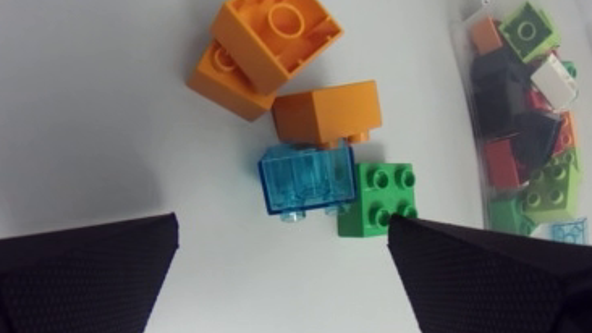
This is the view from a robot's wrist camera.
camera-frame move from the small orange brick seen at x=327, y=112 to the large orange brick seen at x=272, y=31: 1.9 cm left, 2.5 cm up and 1.7 cm back
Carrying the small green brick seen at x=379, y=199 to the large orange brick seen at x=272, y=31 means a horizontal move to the left in the frame.
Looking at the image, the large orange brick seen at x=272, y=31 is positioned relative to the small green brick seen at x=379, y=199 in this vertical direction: up.
